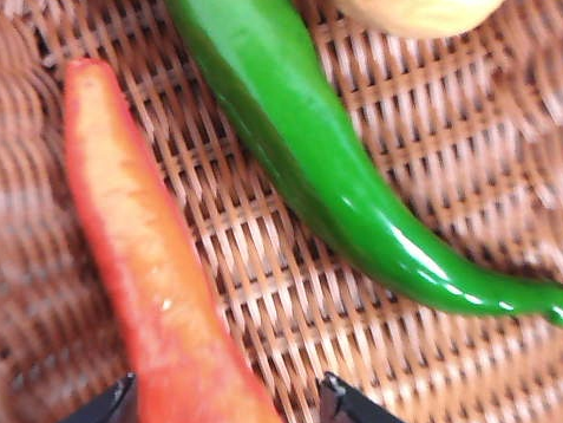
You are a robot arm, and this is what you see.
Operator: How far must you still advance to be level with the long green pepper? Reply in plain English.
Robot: 1.8 inches from the fingertips.
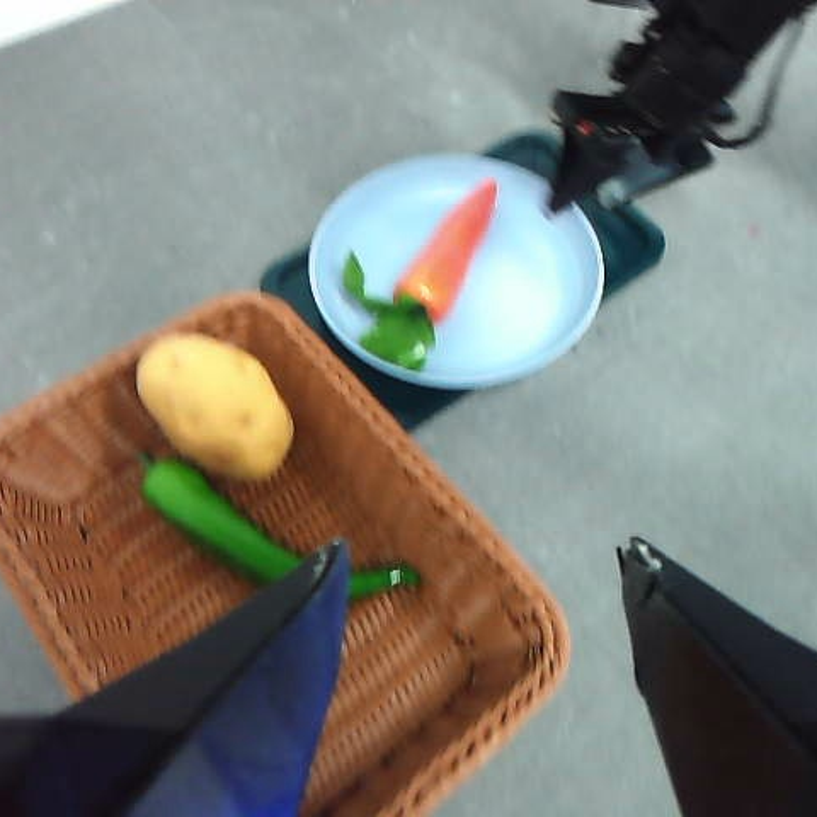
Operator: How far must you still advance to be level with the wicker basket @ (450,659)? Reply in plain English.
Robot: 9.1 inches from the fingertips.
